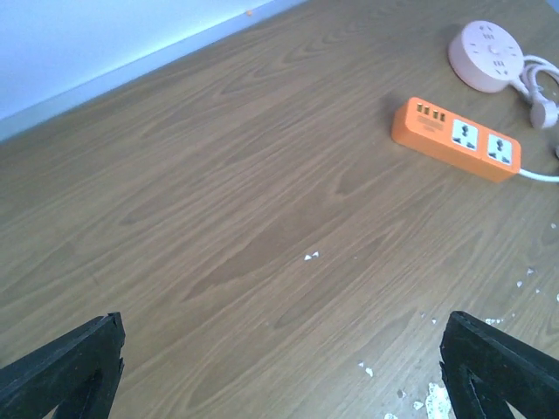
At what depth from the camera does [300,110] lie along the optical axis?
1.318ft

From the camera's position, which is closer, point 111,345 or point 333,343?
point 111,345

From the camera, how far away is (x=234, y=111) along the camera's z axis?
382 millimetres

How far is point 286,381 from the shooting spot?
310 millimetres

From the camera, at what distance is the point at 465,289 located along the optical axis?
38.0 cm

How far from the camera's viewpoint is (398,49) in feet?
1.540

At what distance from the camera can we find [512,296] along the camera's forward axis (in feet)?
1.283

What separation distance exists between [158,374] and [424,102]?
0.403 meters

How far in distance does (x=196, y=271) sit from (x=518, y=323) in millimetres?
360

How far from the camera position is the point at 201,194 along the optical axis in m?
0.345

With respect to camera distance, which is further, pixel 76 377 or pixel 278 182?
pixel 278 182

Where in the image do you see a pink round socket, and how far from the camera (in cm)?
[486,54], 46.3 cm

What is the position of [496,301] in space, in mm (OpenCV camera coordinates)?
(247, 100, 384)

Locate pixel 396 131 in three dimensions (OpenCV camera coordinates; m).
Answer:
(0.142, -0.098, 0.409)

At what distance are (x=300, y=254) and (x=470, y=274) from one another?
0.202 meters

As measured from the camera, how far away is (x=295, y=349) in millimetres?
320

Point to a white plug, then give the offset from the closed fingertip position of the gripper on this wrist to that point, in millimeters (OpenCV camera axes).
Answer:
(543, 113), offset (356, -168, 361)

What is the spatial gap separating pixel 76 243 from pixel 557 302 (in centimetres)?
52.8
